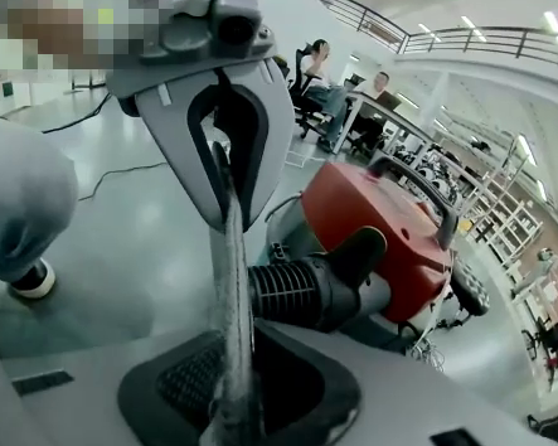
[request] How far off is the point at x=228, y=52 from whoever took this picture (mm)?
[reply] The camera is 84 mm from the point at x=228, y=52.
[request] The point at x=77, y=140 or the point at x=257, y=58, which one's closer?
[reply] The nearer one is the point at x=257, y=58.
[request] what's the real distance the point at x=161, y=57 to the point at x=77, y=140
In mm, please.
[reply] My estimate is 1237 mm.
